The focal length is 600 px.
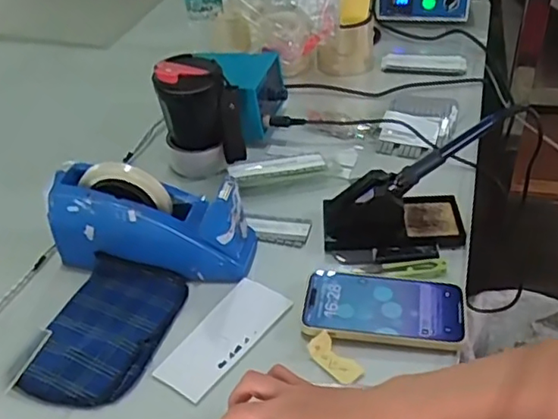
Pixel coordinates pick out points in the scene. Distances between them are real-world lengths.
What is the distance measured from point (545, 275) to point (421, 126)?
93.6cm

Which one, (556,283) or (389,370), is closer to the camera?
(389,370)

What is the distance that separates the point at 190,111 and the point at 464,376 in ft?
1.552

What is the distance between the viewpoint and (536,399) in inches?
17.36

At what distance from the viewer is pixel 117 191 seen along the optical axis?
650 millimetres

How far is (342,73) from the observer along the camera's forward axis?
3.388ft

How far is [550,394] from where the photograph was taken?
438mm

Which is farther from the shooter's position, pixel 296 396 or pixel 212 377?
pixel 212 377

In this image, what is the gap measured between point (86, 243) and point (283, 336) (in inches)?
9.52

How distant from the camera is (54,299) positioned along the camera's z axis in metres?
0.656

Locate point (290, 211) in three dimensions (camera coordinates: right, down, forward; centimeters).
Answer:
(1.5, 0.2, 75.2)

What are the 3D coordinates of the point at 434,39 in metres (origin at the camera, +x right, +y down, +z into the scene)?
(0.296, -0.324, 1.127)

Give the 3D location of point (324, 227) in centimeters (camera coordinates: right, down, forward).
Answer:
(5.3, 2.1, 70.7)

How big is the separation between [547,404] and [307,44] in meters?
0.678

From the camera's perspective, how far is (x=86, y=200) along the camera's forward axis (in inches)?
25.40

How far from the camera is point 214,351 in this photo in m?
0.597

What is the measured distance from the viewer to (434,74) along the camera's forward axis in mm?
1012

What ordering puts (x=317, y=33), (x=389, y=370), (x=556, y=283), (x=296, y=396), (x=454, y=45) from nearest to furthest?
(x=296, y=396) → (x=389, y=370) → (x=317, y=33) → (x=454, y=45) → (x=556, y=283)

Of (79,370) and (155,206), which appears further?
(155,206)

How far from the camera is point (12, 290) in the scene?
0.677 meters

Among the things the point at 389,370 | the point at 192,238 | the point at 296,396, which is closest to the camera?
the point at 296,396

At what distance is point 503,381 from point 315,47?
0.651m

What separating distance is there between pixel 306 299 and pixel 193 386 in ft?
0.470
